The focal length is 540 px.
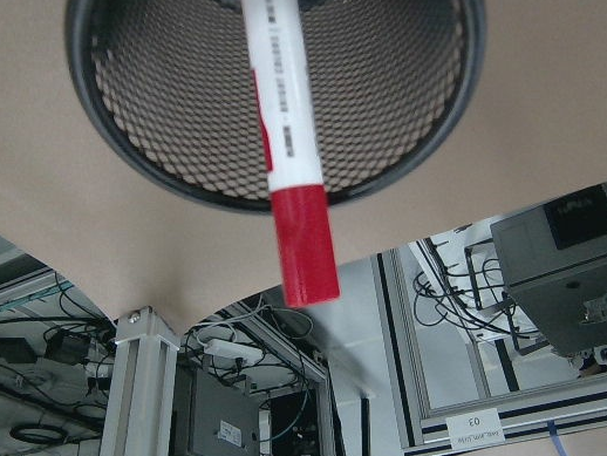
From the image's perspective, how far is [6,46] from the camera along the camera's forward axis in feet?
0.736

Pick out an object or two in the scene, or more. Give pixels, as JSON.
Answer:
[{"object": "round black wire-mesh cup", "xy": [144, 134]}]

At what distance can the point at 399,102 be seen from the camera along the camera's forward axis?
15.5 centimetres

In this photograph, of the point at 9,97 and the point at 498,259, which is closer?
the point at 9,97

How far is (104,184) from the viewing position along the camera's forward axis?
287 millimetres

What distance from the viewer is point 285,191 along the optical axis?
0.148 meters

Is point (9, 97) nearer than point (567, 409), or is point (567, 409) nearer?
point (9, 97)

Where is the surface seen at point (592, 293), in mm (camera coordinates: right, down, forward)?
(761, 173, 1439)

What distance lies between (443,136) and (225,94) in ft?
0.256

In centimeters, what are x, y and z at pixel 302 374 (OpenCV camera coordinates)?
(-0.2, 60.6, 223.6)

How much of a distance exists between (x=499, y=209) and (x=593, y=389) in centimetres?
61.0

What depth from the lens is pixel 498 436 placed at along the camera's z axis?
81.9cm

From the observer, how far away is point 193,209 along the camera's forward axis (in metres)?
0.307

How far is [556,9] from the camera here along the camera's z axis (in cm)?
23.1

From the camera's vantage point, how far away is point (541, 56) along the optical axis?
0.815 ft

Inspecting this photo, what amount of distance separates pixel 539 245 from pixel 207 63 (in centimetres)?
141.6

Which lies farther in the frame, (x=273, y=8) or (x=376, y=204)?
(x=376, y=204)

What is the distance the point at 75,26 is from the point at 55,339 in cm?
203.5
